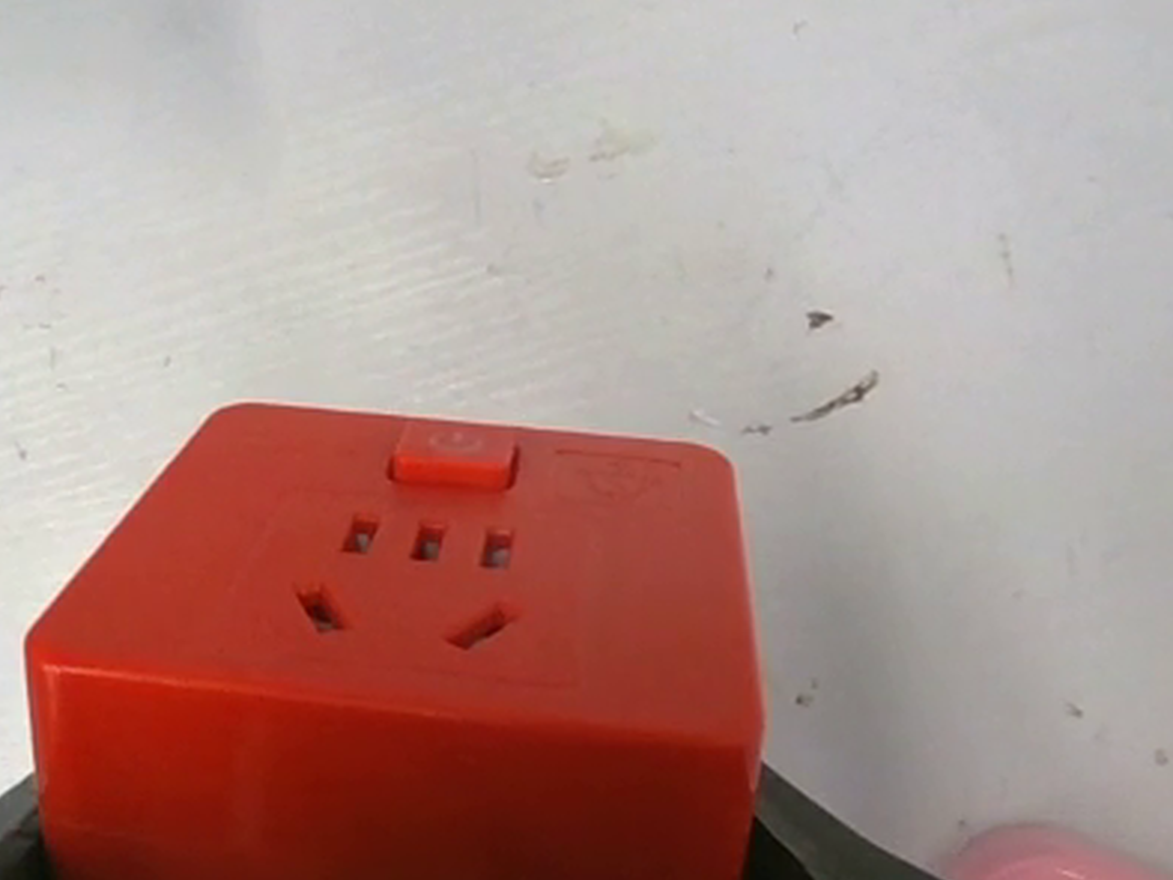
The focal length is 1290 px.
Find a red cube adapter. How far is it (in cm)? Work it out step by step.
Position in the image: (401, 702)
Endpoints: (38, 782), (746, 849)
Size in the image = sqrt((746 - 38)**2 + (849 - 782)**2) = 711 px
Real size ~ 5.7 cm
Distance = focal length * real size / size in the image = 1290 * 5.7 / 711 = 10.3 cm
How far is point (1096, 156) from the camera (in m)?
0.24
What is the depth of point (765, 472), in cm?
24.5
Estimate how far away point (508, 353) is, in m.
0.26
